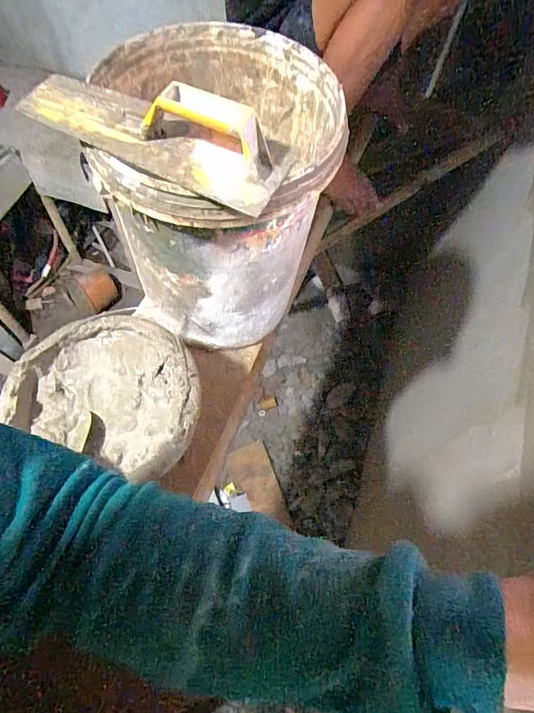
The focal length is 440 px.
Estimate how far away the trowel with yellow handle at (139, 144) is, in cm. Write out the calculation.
Opposite edges: (37, 84), (280, 186)
Actual span ≈ 26.9 cm
Span in pixels = √((280 − 37)² + (186 − 84)²) = 264 px
Depth = focal length × actual span / span in pixels = 440 × 26.9 / 264 = 44.8 cm
